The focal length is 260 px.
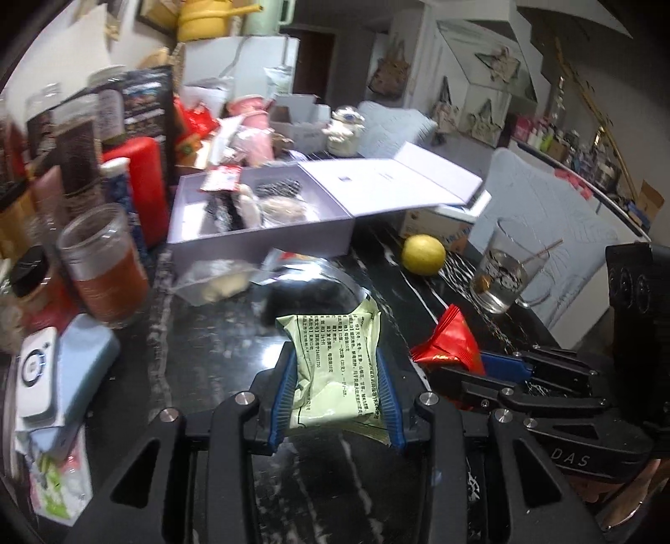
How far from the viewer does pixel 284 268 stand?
9.61 inches

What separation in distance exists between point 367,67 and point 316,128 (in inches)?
110.92

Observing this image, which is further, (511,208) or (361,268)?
(511,208)

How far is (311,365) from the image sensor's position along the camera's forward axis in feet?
0.38

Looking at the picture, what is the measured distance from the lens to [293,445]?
0.551 ft

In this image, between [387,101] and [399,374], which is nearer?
[399,374]

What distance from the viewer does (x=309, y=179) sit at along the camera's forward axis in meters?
0.42

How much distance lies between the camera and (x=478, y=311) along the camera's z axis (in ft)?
1.02

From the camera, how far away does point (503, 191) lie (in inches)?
22.65

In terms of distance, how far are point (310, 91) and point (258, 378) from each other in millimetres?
4176

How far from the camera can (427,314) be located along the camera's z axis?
0.29m

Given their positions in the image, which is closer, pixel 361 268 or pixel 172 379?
pixel 172 379

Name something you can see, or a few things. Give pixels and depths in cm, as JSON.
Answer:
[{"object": "open lavender box", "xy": [260, 243], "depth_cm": 28.4}, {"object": "pale green printed sachet", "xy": [335, 360], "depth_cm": 11.7}]

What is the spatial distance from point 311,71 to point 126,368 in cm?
416.3

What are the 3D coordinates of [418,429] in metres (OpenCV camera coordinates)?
(0.026, 0.045, 0.067)

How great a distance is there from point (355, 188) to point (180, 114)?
34.0 centimetres

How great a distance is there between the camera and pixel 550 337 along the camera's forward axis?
0.29 m

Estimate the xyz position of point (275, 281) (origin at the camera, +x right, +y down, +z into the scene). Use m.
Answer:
(-0.053, -0.001, 0.231)
